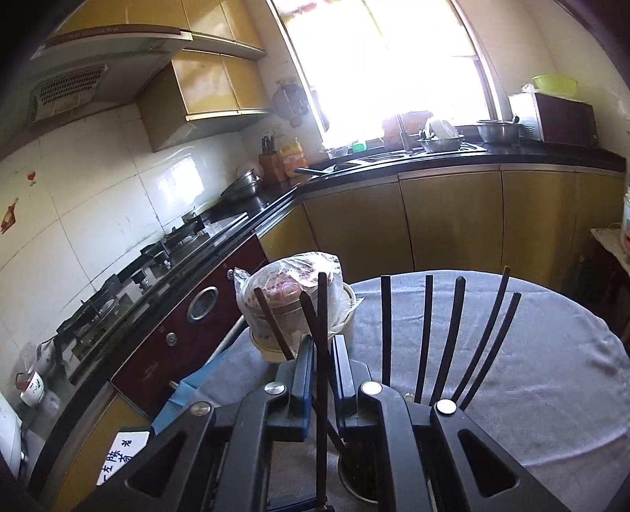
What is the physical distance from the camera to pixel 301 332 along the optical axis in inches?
12.43

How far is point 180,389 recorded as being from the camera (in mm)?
400

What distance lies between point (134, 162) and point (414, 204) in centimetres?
126.5

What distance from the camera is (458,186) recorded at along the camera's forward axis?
0.764m

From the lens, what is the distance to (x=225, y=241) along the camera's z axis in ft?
2.055

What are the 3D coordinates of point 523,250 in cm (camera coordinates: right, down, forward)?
(89.9, -11.8, 77.8)

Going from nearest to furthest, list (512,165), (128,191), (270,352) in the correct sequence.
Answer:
(270,352)
(512,165)
(128,191)

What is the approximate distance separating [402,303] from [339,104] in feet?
4.569

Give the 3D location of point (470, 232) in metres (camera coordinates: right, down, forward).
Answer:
(0.623, -0.185, 0.842)

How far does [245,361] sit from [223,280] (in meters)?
0.250

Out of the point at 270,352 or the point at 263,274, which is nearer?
the point at 270,352

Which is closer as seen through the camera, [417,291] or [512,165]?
[417,291]

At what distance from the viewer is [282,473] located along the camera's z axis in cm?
23.7

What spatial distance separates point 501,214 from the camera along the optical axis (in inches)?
29.35

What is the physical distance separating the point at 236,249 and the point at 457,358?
604 mm

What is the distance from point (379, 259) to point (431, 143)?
0.618m

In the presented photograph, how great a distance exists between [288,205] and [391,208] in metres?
0.414

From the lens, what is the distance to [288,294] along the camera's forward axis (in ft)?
1.029

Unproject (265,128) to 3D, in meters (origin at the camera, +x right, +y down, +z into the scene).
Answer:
(-0.363, -0.999, 1.378)

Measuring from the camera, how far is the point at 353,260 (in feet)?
3.648

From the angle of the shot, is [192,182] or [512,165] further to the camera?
[192,182]

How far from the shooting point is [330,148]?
1.378m

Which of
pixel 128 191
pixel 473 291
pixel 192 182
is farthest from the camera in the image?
pixel 192 182
